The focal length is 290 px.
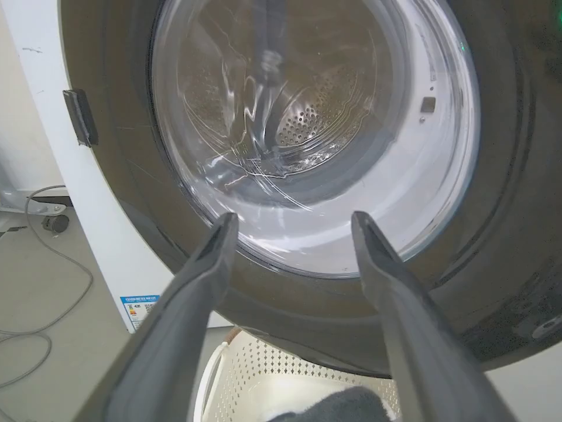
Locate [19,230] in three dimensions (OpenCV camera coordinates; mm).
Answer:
(-829, 62, 921)

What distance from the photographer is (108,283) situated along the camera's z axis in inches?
19.89

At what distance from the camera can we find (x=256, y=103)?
39.0 centimetres

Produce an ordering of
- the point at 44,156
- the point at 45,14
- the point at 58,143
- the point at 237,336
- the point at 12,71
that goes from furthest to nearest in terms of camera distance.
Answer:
the point at 44,156 → the point at 12,71 → the point at 237,336 → the point at 58,143 → the point at 45,14

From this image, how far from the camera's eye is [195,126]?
37.9 cm

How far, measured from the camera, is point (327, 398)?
1.367ft

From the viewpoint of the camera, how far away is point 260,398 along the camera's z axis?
512 millimetres

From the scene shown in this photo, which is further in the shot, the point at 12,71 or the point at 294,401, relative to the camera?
the point at 12,71

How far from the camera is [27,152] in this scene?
0.888 m

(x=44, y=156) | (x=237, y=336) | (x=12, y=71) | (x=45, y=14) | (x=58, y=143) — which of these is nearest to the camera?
(x=45, y=14)

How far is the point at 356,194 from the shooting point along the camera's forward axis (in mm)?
449

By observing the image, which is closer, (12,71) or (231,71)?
(231,71)

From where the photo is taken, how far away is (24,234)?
906mm

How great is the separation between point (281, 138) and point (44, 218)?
0.880 meters

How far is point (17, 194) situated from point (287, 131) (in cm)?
98.1

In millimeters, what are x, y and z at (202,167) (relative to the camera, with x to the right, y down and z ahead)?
(-110, -60, 406)

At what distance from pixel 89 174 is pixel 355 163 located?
0.376 metres

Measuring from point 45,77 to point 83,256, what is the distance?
25.16 inches

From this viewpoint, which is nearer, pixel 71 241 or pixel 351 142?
pixel 351 142

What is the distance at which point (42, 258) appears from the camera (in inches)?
32.02

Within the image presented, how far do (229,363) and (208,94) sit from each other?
39.7 cm

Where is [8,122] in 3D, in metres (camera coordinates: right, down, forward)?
(-0.793, -0.258, 0.830)

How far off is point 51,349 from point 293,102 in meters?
0.683
